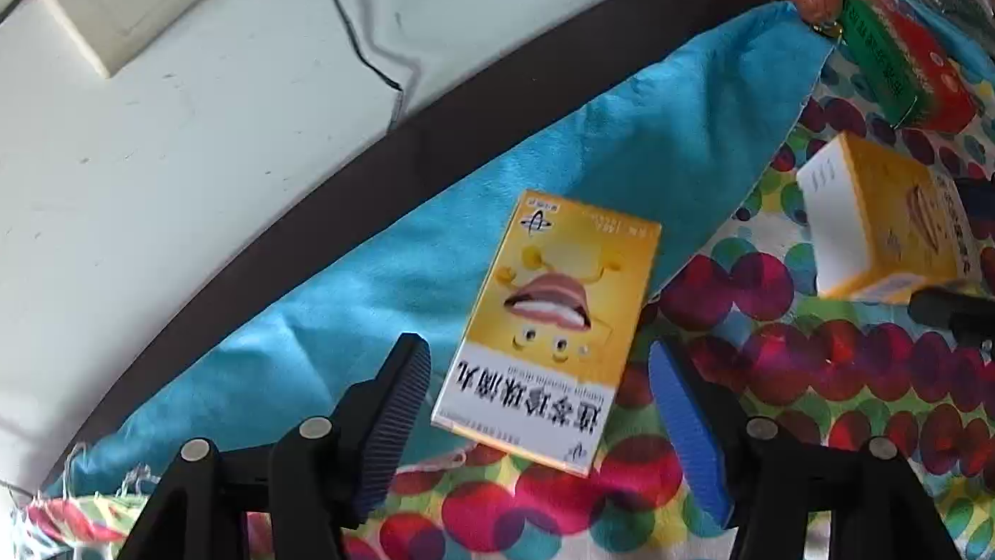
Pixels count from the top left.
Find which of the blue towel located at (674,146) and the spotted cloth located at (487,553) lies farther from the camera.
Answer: The blue towel
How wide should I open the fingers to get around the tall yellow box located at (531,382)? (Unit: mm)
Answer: 50 mm
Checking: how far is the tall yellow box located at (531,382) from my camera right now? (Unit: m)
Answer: 0.125 m
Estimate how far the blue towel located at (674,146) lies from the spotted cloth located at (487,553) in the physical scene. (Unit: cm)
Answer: 18.7 cm
